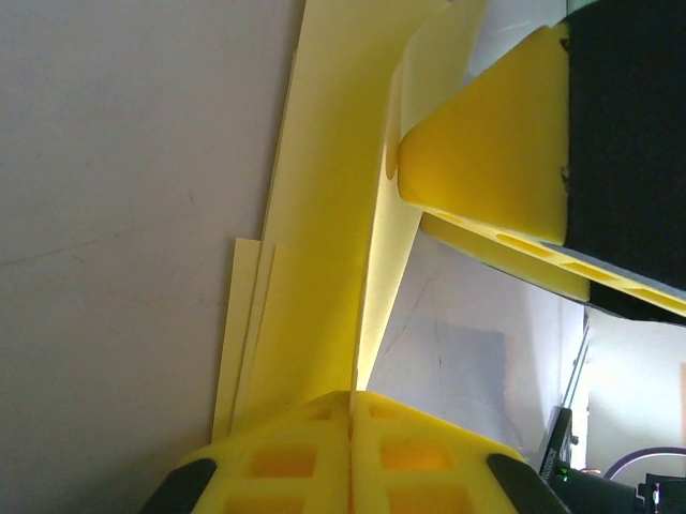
Operator: How far in front of the end effector tip, along its axis, is the yellow paper at (247, 251)?
Robot: 7 mm
Operator: You're trying to reach the yellow paper at (247, 251). Move left or right?
1: left 2: right
Robot: 1
Operator: In the gripper frame, how far must I translate up or down so I'm aligned with the yellow paper at (247, 251)?
1: up 36 mm 2: down 36 mm
Robot: 1
